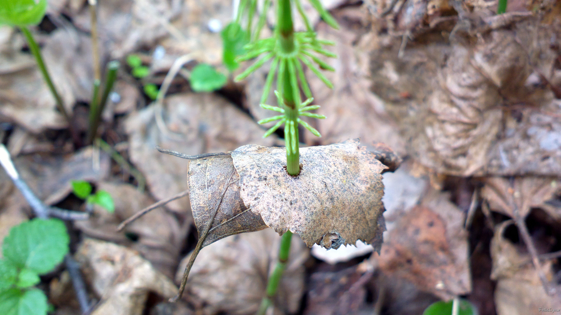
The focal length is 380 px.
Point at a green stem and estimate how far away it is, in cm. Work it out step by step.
Position in the image: (44, 71)
Edge pixels: (23, 26), (69, 124)
Size in the image = √((69 − 23)² + (124 − 26)²) = 108 px
Actual size ≈ 4.4 cm
Distance = focal length × actual size ÷ size in the image = 380 × 4.4 ÷ 108 = 15.5 cm
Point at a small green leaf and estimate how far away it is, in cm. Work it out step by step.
Position in the image: (232, 44)
Edge pixels: (230, 70), (235, 22)
Size in the image = √((235 − 230)² + (70 − 22)²) = 48 px
Actual size ≈ 2.3 cm
Distance = focal length × actual size ÷ size in the image = 380 × 2.3 ÷ 48 = 18.2 cm
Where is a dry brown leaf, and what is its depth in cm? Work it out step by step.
Position in the image: (316, 192)
Edge pixels: (236, 170), (383, 208)
Size in the image = √((383 − 236)² + (208 − 170)²) = 152 px
Actual size ≈ 3.7 cm
Distance = focal length × actual size ÷ size in the image = 380 × 3.7 ÷ 152 = 9.2 cm
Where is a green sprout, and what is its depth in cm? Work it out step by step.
Position in the image: (94, 198)
Edge pixels: (72, 183), (114, 207)
Size in the image = √((114 − 72)² + (207 − 183)²) = 48 px
Actual size ≈ 2.0 cm
Distance = focal length × actual size ÷ size in the image = 380 × 2.0 ÷ 48 = 15.8 cm
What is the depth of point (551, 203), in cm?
12.7
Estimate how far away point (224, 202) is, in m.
0.09
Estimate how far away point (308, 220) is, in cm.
8.6
